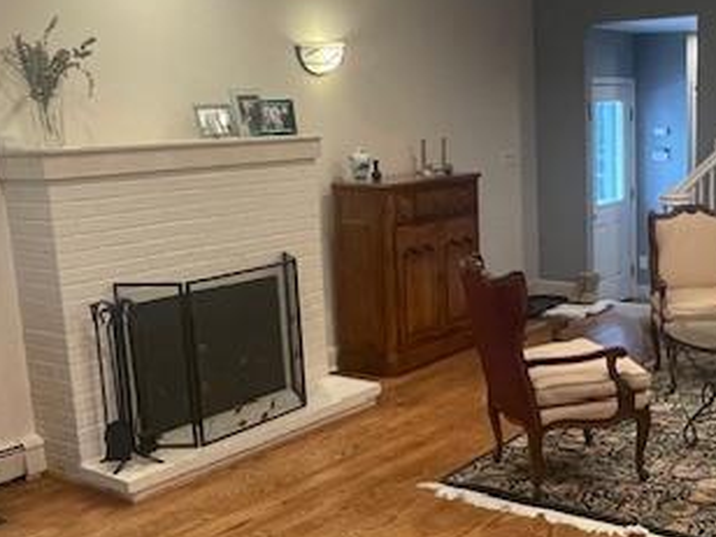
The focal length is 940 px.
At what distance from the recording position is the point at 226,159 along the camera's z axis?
5061mm

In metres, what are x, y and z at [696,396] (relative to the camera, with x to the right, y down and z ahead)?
(1.87, 0.71, 5.00)

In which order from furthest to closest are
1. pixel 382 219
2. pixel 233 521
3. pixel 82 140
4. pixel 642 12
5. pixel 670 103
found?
pixel 670 103 > pixel 642 12 > pixel 382 219 > pixel 82 140 > pixel 233 521

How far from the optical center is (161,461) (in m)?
4.52

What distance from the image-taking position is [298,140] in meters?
5.45

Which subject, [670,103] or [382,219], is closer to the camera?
[382,219]

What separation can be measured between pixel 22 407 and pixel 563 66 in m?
5.06

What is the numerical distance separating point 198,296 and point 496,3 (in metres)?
3.95

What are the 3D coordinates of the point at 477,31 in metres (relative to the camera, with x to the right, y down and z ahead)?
(0.93, -1.83, 7.30)

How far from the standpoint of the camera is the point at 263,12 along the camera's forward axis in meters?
5.68

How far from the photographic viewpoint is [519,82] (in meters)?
7.81

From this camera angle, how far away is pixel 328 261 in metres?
6.21

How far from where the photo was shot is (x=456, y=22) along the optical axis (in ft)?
23.2

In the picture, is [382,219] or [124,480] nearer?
[124,480]

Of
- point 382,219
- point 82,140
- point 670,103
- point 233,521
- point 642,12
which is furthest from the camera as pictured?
point 670,103

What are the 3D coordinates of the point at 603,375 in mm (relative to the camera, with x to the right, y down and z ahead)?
(1050, 458, 3926)

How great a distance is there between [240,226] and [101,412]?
1.19 m

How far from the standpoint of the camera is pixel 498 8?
7.51 meters

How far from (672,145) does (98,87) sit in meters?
5.83

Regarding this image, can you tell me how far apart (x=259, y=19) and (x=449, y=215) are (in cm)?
173

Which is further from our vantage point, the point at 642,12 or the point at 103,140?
the point at 642,12

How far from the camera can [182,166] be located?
192 inches

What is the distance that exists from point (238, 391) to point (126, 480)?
83cm
